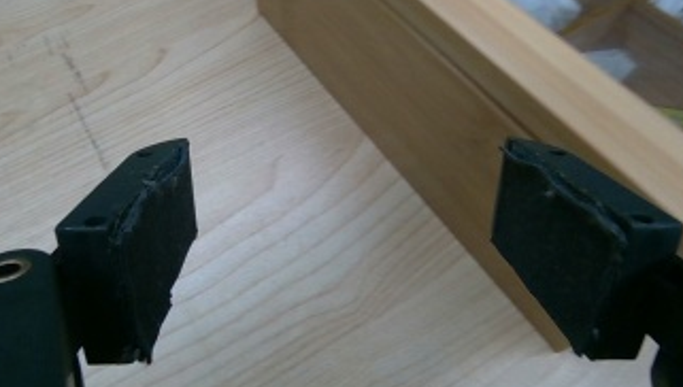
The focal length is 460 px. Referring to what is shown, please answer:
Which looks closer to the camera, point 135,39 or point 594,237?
point 594,237

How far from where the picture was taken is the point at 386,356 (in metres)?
0.174

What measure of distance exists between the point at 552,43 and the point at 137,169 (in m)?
0.121

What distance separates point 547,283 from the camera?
3.53 inches

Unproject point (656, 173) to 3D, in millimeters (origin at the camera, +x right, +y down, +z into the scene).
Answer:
(79, -5, 120)

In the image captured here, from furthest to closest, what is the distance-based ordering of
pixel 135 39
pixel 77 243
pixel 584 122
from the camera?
1. pixel 135 39
2. pixel 584 122
3. pixel 77 243

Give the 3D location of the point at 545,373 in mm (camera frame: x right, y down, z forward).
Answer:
(75, 66, 175)

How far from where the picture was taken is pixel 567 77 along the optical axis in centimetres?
13.3

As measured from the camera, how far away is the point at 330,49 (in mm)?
212

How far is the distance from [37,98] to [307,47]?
0.139m

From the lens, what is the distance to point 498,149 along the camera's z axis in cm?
15.3

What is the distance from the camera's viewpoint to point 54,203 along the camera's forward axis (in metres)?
0.193

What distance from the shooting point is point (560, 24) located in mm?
182

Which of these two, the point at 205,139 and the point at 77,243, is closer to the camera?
the point at 77,243

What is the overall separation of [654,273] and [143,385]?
0.158 metres

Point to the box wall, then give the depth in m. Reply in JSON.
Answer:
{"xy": [418, 94], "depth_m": 0.174}

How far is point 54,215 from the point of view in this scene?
190 mm

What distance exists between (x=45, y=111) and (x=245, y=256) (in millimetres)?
129
